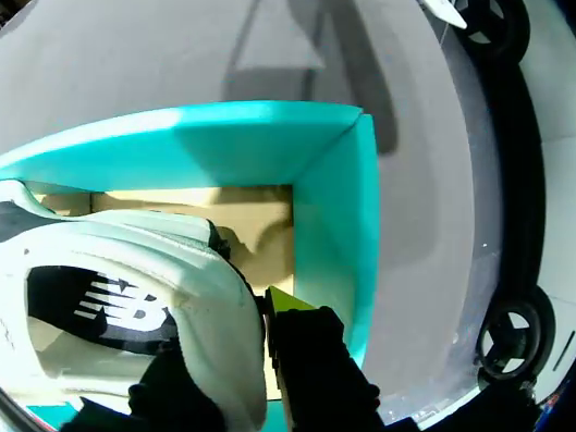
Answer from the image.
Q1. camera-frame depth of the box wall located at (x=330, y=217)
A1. 0.12 m

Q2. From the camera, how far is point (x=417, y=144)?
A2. 0.24 m

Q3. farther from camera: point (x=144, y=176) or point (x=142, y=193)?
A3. point (x=142, y=193)

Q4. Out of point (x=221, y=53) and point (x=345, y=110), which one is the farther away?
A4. point (x=221, y=53)

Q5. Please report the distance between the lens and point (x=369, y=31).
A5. 0.22 m

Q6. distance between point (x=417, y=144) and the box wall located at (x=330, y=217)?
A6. 0.20 m

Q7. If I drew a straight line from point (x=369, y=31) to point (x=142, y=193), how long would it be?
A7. 0.34 m

